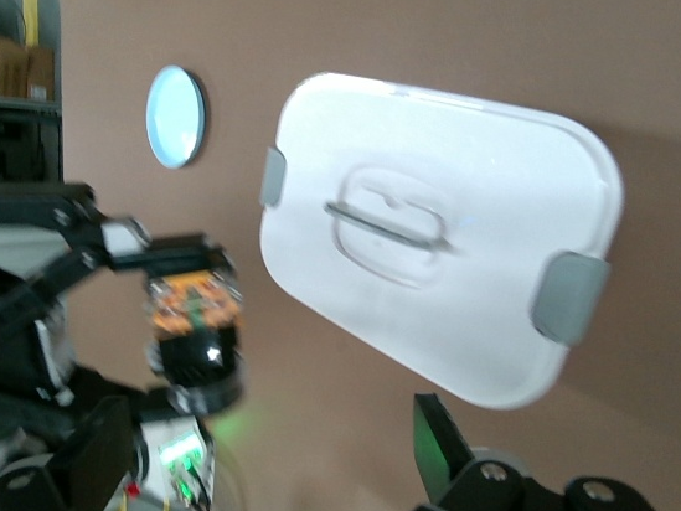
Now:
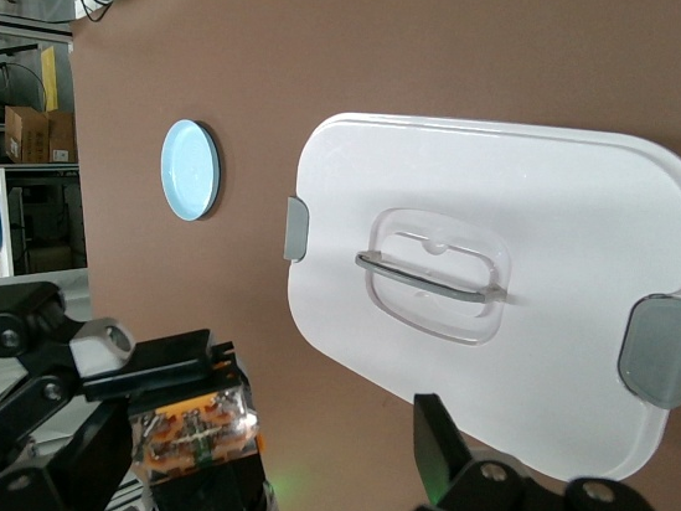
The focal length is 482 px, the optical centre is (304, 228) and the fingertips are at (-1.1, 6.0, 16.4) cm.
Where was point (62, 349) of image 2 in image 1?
[96, 232]
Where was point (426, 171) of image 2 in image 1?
[393, 134]
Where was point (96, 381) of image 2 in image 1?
[122, 260]
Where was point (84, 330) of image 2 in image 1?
[114, 220]
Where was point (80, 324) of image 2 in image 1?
[105, 217]
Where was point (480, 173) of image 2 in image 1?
[440, 139]
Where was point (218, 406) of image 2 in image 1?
[212, 285]
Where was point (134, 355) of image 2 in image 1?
[151, 245]
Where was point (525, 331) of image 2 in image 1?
[461, 278]
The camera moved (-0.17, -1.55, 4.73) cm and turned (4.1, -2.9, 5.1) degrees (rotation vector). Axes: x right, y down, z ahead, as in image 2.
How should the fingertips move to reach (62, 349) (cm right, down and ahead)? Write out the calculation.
Same point in image 1: (96, 232)
Lens distortion: small
Corrected for the turn = (96, 232) rotated by (-4.1, 2.9, -5.1) degrees = (126, 283)
Disparity in y = 283 - 349 = -66 px
Pixels from centre = 283 - 228 = 55 px
Depth = (focal length * move down - pixels from centre * move ahead) / disparity = (482 * (-1.55) - 55 * 4.73) / (-66) = (-747.1 - 260.15) / (-66) = -1007.25 / (-66) = 15.3 cm
Right of the camera = (x - centre x) * depth / focal length = (62 - 304) * 15.3 / 482 = -7.7 cm
Down from the camera = (y - centre y) * depth / focal length = (349 - 228) * 15.3 / 482 = 3.8 cm
Offset = (right, down, depth) - fingertips = (-7.7, 3.8, 15.3) - (-1.1, 6.0, 16.4) = (-6.6, -2.2, -1.1) cm
If I closed now, would that point be between the fingertips? no
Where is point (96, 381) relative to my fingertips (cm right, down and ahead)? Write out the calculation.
Same point in image 1: (122, 260)
Lens distortion: small
Corrected for the turn = (122, 260) rotated by (-4.1, 2.9, -5.1) degrees = (153, 309)
Disparity in y = 309 - 381 = -72 px
Pixels from centre = 309 - 228 = 81 px
Depth = (focal length * move down - pixels from centre * move ahead) / disparity = (482 * (-1.55) - 81 * 4.73) / (-72) = (-747.1 - 383.13) / (-72) = -1130.23 / (-72) = 15.7 cm
Right of the camera = (x - centre x) * depth / focal length = (96 - 304) * 15.7 / 482 = -6.8 cm
Down from the camera = (y - centre y) * depth / focal length = (381 - 228) * 15.7 / 482 = 5.0 cm
Offset = (right, down, depth) - fingertips = (-6.8, 5.0, 15.7) - (-1.1, 6.0, 16.4) = (-5.7, -1.0, -0.7) cm
If I closed now, would that point be between the fingertips? no
